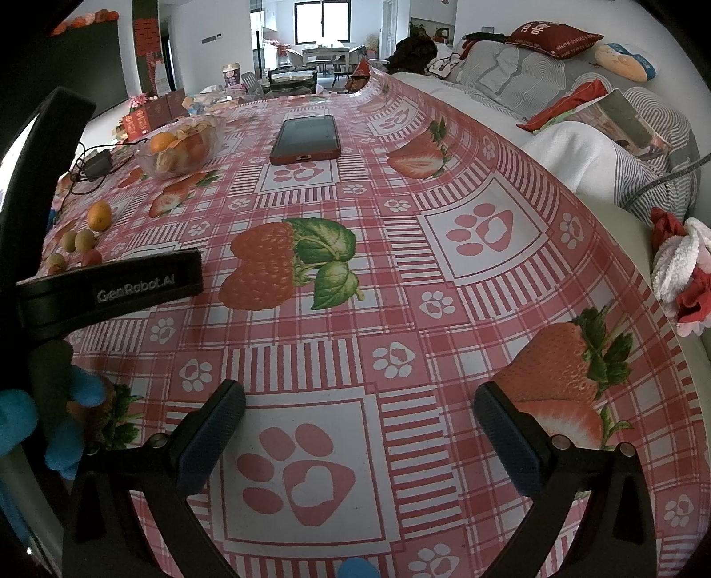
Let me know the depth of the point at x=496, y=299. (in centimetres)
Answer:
13.6 cm
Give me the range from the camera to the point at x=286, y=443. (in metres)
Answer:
0.100 m
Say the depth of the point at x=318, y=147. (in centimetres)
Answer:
25.3 cm
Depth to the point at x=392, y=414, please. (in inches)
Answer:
4.2 in
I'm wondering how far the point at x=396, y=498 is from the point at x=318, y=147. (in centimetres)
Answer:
29.6 cm
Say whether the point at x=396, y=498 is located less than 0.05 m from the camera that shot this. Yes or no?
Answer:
no
